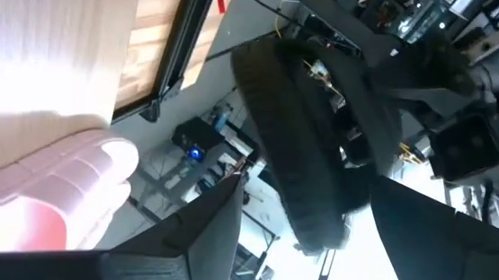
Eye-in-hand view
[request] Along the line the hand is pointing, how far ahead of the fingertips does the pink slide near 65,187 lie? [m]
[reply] 0.113 m
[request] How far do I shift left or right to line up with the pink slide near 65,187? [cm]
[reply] 19.0 cm to the left
